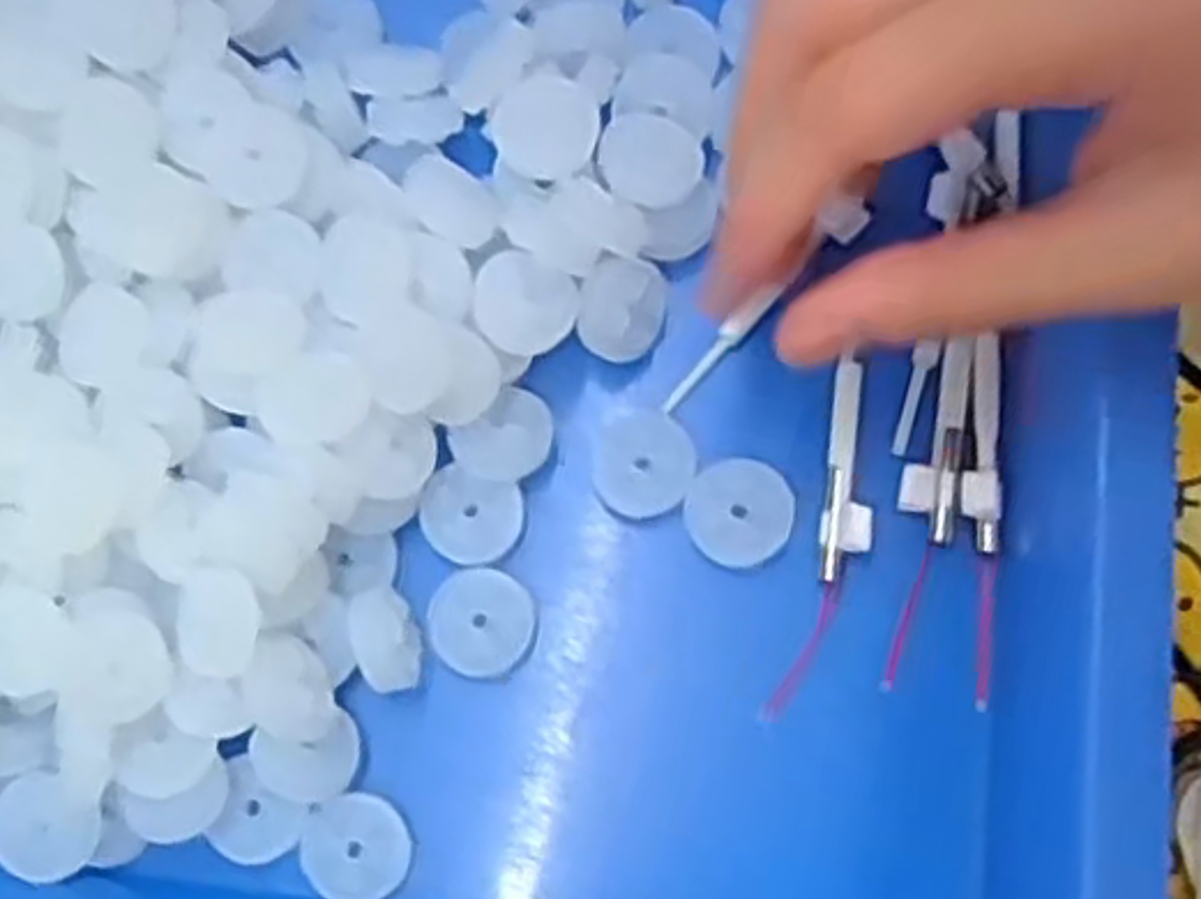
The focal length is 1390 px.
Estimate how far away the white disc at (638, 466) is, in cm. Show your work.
Edges: (644, 408), (644, 523)
True size ≈ 2.3 cm
Size in the image = 523 − 408 = 115 px
Distance from the camera = focal length × true size ÷ size in the image = 1390 × 2.3 ÷ 115 = 27.8 cm
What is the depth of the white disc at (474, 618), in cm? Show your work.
Edges: (480, 567), (480, 682)
True size ≈ 2.3 cm
Size in the image = 682 − 567 = 115 px
Distance from the camera = focal length × true size ÷ size in the image = 1390 × 2.3 ÷ 115 = 27.8 cm
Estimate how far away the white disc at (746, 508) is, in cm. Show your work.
Edges: (682, 516), (795, 516)
True size ≈ 2.2 cm
Size in the image = 795 − 682 = 113 px
Distance from the camera = focal length × true size ÷ size in the image = 1390 × 2.2 ÷ 113 = 27.1 cm
